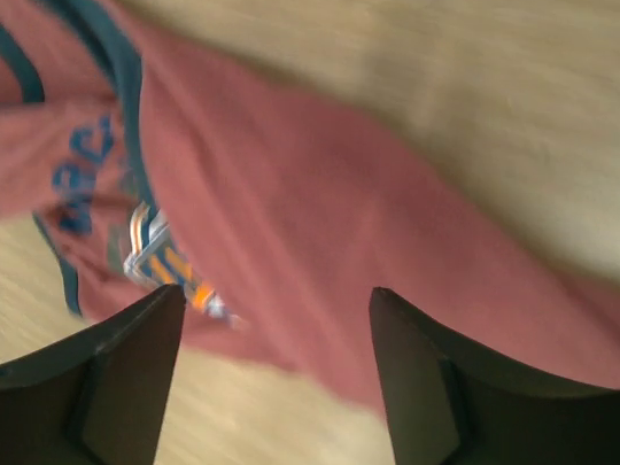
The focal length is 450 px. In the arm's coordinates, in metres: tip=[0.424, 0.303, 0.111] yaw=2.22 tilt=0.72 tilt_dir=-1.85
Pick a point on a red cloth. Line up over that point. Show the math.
Red cloth: at (303, 194)
Spot straight below the gripper: (354, 231)
Gap right in the picture: about -0.025 m
Gap up in the picture: about 0.017 m
Picture right, in the arm's axes = (cos(yaw), sin(yaw)) = (cos(2.22), sin(2.22)) = (-0.605, 0.797)
Picture up, in the arm's axes = (-sin(yaw), cos(yaw)) = (-0.797, -0.605)
Move = gap right * picture right + gap up * picture up = -0.025 * (-0.605, 0.797) + 0.017 * (-0.797, -0.605) = (0.002, -0.030) m
Goal = tip + move = (0.424, 0.303) + (0.002, -0.030) = (0.426, 0.273) m
Distance to move = sqrt(0.002^2 + (-0.030)^2) = 0.030 m
Already lined up (within 0.02 m)? 0.030 >= 0.02, so no
